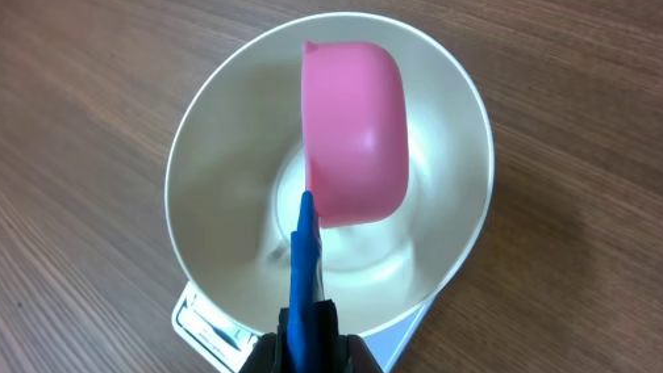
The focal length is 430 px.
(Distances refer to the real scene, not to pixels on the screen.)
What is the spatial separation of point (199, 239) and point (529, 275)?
0.642 ft

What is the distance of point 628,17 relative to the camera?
279mm

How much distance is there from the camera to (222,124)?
256mm

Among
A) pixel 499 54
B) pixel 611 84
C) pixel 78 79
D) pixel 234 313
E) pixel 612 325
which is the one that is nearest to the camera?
pixel 234 313

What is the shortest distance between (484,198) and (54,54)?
0.479m

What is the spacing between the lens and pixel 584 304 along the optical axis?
24.7 centimetres

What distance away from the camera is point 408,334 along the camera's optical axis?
25.1 centimetres

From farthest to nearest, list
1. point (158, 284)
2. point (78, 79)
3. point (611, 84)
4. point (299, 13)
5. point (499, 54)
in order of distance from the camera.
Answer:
point (78, 79) → point (299, 13) → point (158, 284) → point (499, 54) → point (611, 84)

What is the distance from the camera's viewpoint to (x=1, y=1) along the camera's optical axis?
50.9 centimetres

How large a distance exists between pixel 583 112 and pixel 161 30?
1.194ft

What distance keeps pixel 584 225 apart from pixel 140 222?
0.331 m

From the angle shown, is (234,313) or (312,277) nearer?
(312,277)

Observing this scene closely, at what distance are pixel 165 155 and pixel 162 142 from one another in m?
0.014

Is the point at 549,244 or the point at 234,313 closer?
the point at 234,313

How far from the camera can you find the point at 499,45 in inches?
11.85

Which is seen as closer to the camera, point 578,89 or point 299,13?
point 578,89

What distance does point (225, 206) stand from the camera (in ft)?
0.862

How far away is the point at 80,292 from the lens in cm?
36.1

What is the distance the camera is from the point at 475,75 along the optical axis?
0.301 metres

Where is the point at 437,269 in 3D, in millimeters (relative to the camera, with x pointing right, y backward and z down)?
(48, -197, 38)

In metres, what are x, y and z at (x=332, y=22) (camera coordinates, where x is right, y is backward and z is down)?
(0.000, -0.228, -0.086)

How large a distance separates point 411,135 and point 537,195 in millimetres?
89

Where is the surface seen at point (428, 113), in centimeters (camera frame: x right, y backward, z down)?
(5.3, -24.0, -4.0)
